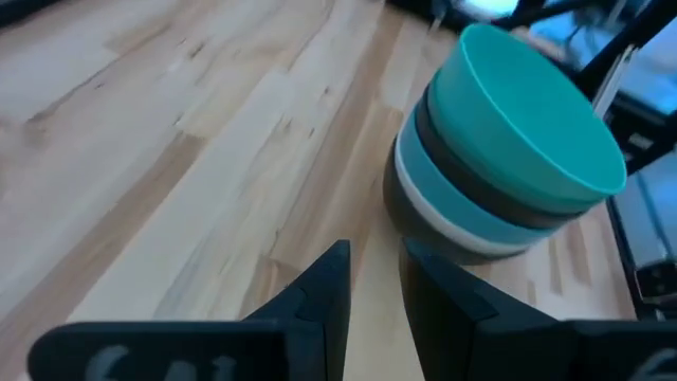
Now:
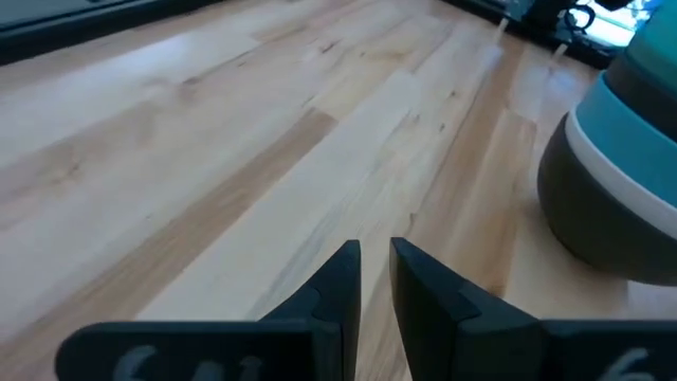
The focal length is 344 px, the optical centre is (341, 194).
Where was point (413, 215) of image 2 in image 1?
[278, 231]
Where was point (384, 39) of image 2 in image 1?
[259, 31]
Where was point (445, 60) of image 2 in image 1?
[322, 50]
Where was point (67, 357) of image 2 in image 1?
on the gripper
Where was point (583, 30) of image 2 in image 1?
[456, 2]
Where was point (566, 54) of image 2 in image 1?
[442, 27]
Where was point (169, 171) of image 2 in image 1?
[29, 230]
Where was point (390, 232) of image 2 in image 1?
[259, 251]
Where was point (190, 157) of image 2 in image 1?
[51, 209]
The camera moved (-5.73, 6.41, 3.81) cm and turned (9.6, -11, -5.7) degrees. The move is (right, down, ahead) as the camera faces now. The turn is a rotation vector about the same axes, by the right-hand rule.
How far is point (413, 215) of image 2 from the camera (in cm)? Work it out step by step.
Match in image 1: (278, 231)
Lens distortion: small
With the camera's turn undone = (278, 231) rotated by (-9.6, 11, 5.7) degrees = (338, 286)
Shift in x = 338 − 413 = -75 px
Pixels from centre = 338 − 341 = -3 px
Depth = (focal length × move right − pixels from centre × move ahead) / shift = (344 × (-5.73) − (-3) × 3.81) / (-75) = (-1971.12 − (-11.43)) / (-75) = -1959.69 / (-75) = 26.1 cm
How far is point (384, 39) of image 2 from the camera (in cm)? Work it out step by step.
Match in image 1: (259, 31)
Lens distortion: small
With the camera's turn undone = (259, 31) rotated by (-9.6, 11, 5.7) degrees = (342, 96)
Shift in y = 96 − 39 = 57 px
Pixels from centre = 96 − 194 = -98 px
Depth = (focal length × move down − pixels from centre × move ahead) / shift = (344 × 6.41 − (-98) × 3.81) / 57 = (2205.04 − (-373.38)) / 57 = 2578.42 / 57 = 45.2 cm
